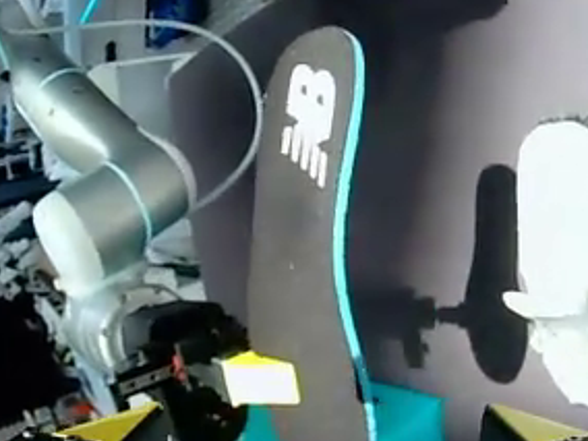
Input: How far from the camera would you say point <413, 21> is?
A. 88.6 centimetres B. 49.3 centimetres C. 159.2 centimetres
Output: B. 49.3 centimetres
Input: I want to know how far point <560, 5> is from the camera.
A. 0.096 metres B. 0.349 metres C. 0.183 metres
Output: B. 0.349 metres
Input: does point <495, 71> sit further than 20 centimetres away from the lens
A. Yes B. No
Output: A. Yes
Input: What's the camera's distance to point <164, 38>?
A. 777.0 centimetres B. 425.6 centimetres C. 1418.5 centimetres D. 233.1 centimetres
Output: D. 233.1 centimetres
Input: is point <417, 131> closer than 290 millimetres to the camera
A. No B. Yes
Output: A. No
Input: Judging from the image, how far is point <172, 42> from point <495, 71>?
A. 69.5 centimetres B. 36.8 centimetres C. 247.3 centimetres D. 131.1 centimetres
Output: C. 247.3 centimetres
